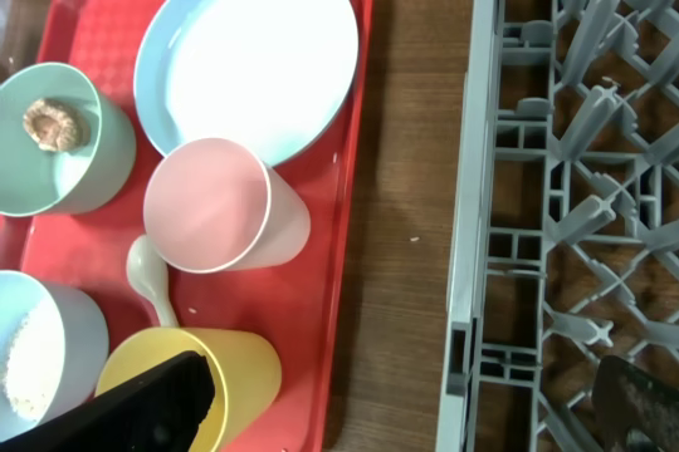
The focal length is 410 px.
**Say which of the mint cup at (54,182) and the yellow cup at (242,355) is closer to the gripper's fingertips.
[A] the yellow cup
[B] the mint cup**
[A] the yellow cup

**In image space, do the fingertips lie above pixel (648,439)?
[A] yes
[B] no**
[A] yes

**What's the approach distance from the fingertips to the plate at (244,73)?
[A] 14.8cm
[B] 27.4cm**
[B] 27.4cm

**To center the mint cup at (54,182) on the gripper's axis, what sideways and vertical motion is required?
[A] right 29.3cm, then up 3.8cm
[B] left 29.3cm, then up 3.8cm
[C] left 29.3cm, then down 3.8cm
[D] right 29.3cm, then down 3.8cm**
[C] left 29.3cm, then down 3.8cm

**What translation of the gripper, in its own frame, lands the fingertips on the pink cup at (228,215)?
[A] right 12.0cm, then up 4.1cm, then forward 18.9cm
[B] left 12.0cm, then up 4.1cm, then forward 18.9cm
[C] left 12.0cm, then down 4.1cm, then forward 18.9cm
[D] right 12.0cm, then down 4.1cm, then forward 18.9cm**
[C] left 12.0cm, then down 4.1cm, then forward 18.9cm

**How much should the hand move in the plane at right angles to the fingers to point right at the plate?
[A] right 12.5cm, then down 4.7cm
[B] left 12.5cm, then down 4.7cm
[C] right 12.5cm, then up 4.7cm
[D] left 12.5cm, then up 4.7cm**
[D] left 12.5cm, then up 4.7cm

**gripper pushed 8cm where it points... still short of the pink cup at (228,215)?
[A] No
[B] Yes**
[B] Yes

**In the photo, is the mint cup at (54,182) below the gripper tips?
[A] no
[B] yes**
[A] no

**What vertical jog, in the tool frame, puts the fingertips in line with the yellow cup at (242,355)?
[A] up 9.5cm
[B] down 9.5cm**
[B] down 9.5cm

